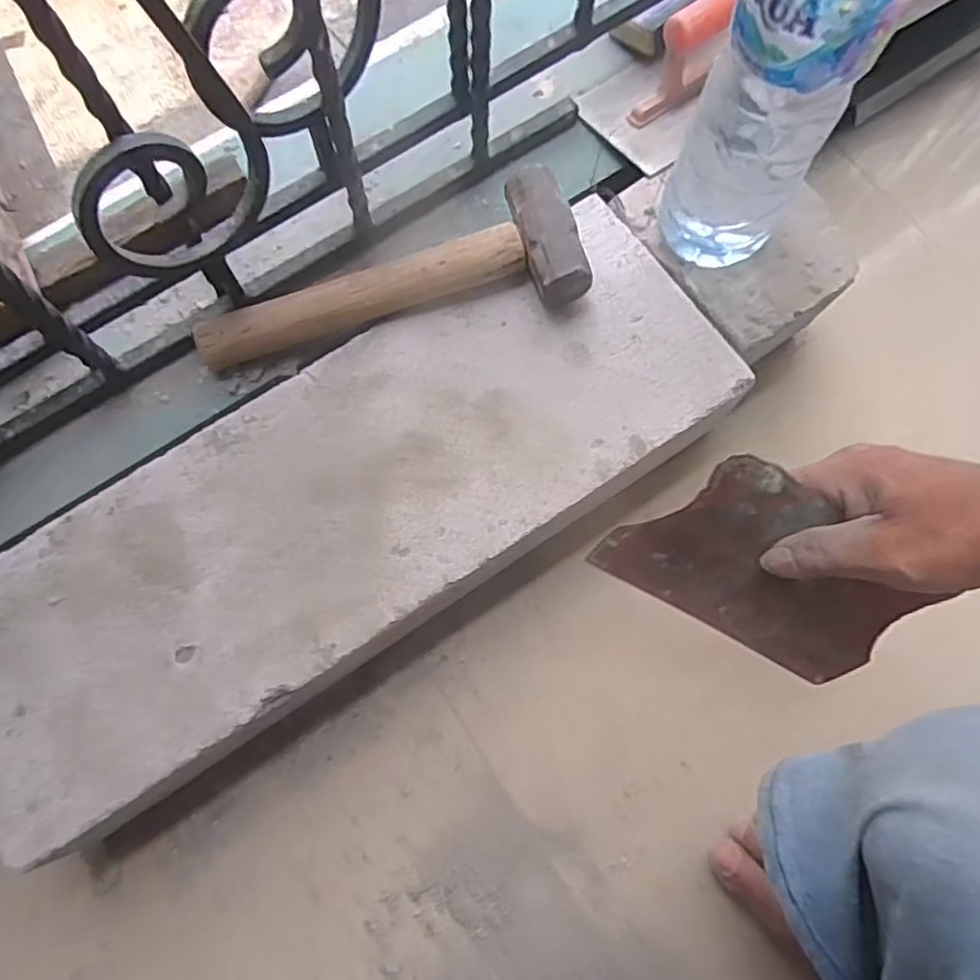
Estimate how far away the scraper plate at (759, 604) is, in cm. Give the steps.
Edges: (589, 554), (952, 597)
Physical size ≈ 20.5 cm
Size in the image = sqrt((952 - 589)^2 + (597 - 554)^2) = 366 px
Focal length ≈ 670 px
Depth = focal length * physical size / size in the image = 670 * 20.5 / 366 = 37.5 cm
